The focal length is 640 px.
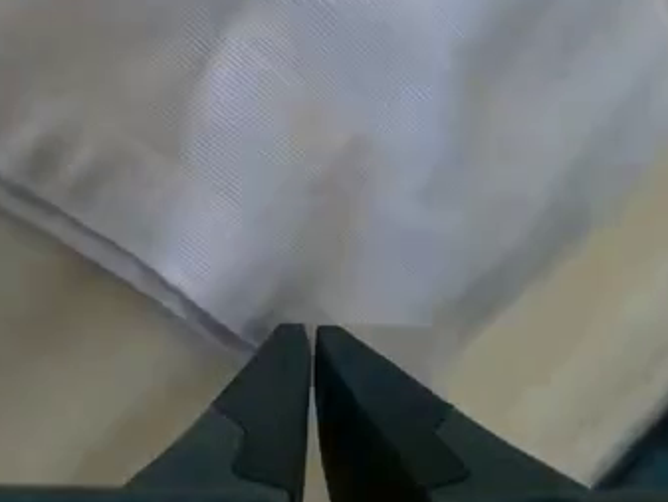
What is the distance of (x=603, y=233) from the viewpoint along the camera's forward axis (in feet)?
0.60

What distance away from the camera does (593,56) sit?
0.15m

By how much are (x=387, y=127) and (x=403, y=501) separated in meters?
0.08

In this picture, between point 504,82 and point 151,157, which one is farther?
point 504,82

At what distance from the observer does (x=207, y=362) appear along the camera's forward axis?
12.6 centimetres

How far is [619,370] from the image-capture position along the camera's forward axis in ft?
0.71

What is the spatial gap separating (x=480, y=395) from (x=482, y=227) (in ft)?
0.17

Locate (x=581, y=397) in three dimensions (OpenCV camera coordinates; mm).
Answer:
(75, 45, 210)

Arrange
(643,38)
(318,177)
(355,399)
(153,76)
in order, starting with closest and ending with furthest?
(355,399) → (153,76) → (318,177) → (643,38)

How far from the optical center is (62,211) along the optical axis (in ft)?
0.32

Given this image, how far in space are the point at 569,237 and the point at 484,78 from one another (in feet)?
0.19

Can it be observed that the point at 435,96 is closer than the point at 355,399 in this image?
No

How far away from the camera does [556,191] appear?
16.4 centimetres

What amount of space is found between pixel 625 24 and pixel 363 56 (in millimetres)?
72

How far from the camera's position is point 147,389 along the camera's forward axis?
12.0 cm

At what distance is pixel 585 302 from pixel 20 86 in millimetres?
160

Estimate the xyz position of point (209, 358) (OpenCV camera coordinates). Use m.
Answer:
(-0.025, 0.021, 0.126)

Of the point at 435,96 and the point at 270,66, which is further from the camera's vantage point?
the point at 435,96

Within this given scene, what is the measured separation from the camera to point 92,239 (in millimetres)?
103

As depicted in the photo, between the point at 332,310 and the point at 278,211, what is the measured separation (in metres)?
0.03

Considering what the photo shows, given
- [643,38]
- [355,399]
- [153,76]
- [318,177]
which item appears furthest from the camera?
[643,38]

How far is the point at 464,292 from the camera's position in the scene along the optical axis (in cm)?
16.0

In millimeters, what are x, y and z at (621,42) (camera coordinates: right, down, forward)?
(65, -48, 156)
